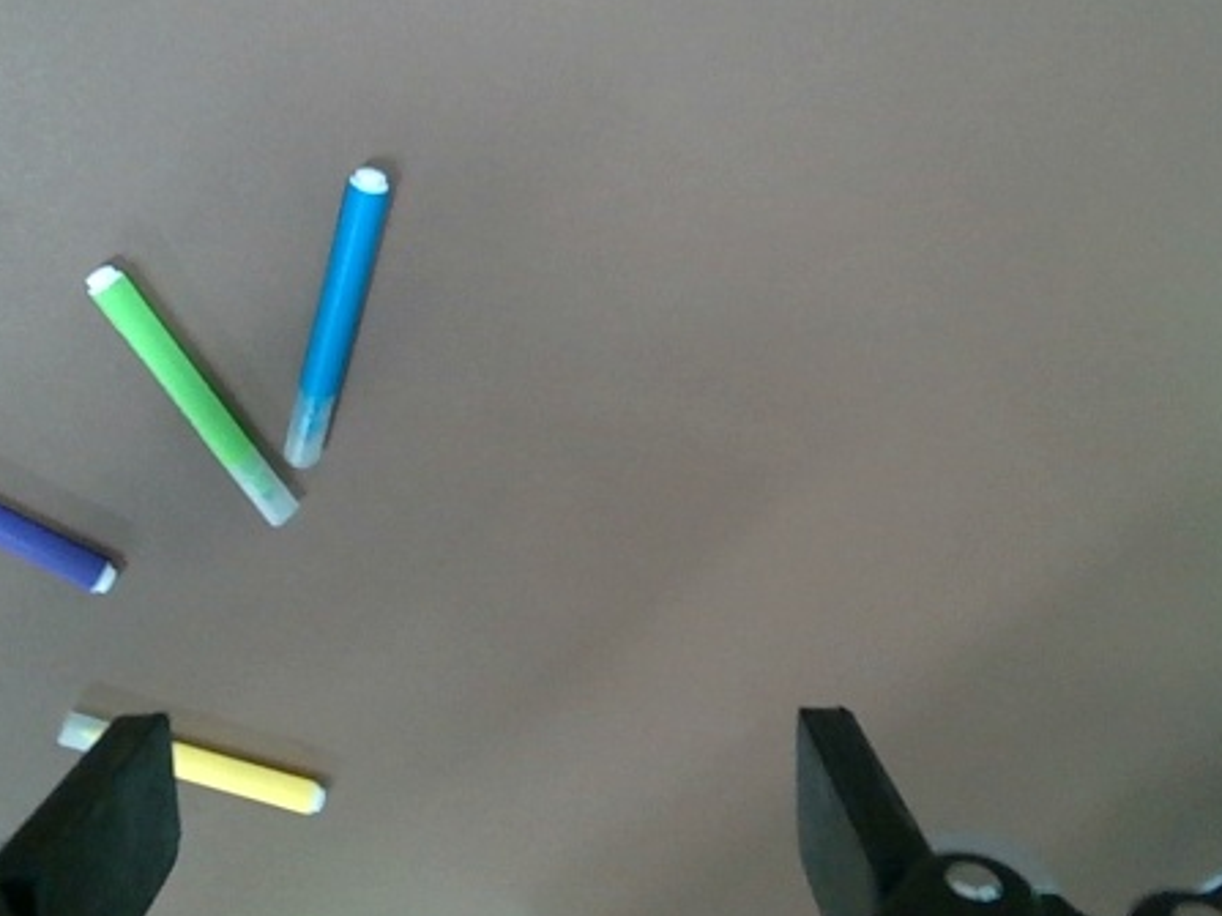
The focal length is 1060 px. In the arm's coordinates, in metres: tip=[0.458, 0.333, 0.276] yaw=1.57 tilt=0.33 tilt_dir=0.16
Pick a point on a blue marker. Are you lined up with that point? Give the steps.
Blue marker: pixel (370, 190)
Spot straight below the gripper: (479, 190)
Offset right in the image ≈ -0.042 m
Offset up in the image ≈ 0.006 m
Image right, in the arm's axes = (cos(yaw), sin(yaw)) = (cos(1.57), sin(1.57)) = (0.001, 1.000)
Image up, in the arm's axes = (-sin(yaw), cos(yaw)) = (-1.000, 0.001)
Move = offset right · image right + offset up · image up = -0.042 · (0.001, 1.000) + 0.006 · (-1.000, 0.001) = (-0.006, -0.042) m
New position = tip + move = (0.458, 0.333) + (-0.006, -0.042) = (0.452, 0.291) m
Length of the move = √((-0.006)² + (-0.042)²) = 0.042 m
Lined up (within 0.02 m)? 0.042 ≥ 0.02, so no
